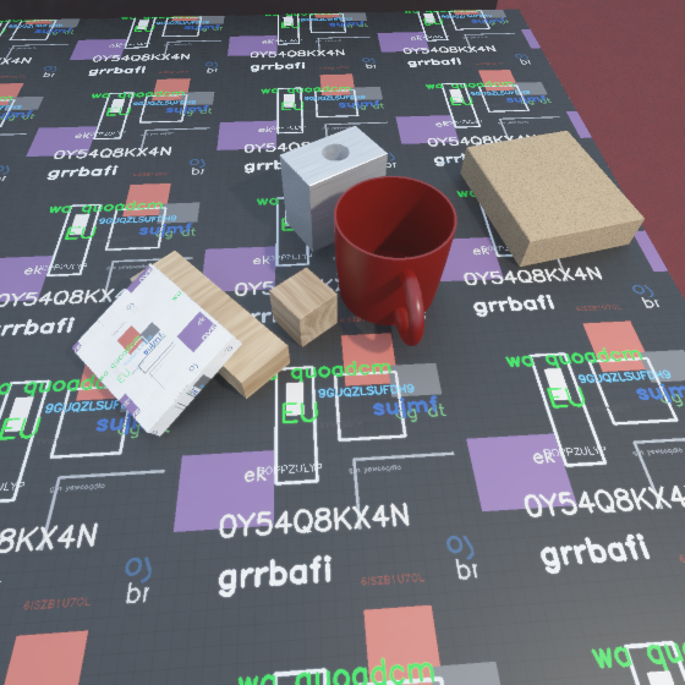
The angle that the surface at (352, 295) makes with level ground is 86°.
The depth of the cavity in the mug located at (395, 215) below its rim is 0.069 m.
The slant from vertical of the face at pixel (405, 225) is 3°.
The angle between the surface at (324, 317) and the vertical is 0°.
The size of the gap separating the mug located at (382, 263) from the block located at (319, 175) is 0.023 m.
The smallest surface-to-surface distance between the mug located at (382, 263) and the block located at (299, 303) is 0.012 m.
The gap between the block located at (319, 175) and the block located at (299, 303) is 0.048 m.
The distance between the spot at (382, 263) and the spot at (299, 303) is 0.064 m.
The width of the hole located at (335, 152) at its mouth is 0.021 m.
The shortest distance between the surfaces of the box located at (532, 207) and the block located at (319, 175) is 0.090 m.
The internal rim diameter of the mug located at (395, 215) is 0.078 m.
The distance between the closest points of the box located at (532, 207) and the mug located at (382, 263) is 0.070 m.
